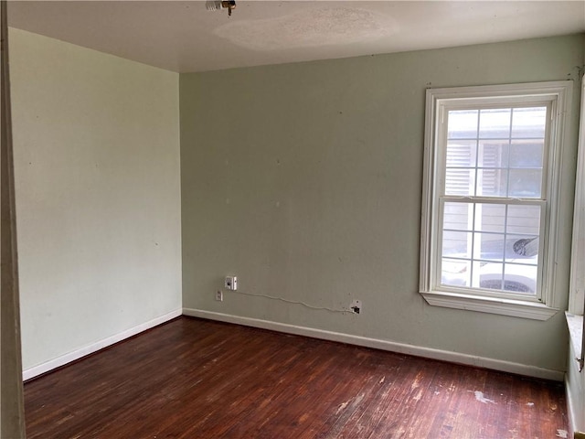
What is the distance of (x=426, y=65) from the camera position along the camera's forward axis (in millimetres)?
3500

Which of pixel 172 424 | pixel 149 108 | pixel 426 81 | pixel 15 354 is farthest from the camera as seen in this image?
pixel 149 108

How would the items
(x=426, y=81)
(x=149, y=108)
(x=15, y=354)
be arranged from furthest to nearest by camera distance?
(x=149, y=108)
(x=426, y=81)
(x=15, y=354)

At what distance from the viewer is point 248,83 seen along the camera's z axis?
418 cm

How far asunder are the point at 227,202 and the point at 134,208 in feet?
2.73

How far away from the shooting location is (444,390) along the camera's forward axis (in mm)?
3119

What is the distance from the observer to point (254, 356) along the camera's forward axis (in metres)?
3.68

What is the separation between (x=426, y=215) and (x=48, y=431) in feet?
9.33

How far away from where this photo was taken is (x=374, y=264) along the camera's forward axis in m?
3.80

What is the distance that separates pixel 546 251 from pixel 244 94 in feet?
9.04

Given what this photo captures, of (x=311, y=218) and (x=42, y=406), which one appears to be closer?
(x=42, y=406)

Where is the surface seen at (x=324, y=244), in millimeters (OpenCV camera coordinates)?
(270, 215, 3986)

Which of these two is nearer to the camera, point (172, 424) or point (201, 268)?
point (172, 424)

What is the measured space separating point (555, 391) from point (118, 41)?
3853 mm

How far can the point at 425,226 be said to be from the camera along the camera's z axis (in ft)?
11.7

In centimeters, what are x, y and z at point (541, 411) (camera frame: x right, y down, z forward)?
(152, 117, 284)

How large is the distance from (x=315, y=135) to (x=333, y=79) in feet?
1.57

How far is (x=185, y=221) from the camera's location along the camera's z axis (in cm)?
460

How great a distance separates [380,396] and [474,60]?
2.42 m

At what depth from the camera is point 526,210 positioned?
10.9 feet

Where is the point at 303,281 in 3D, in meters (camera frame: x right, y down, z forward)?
(0.09, 0.54, 4.11)

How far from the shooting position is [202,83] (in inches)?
172
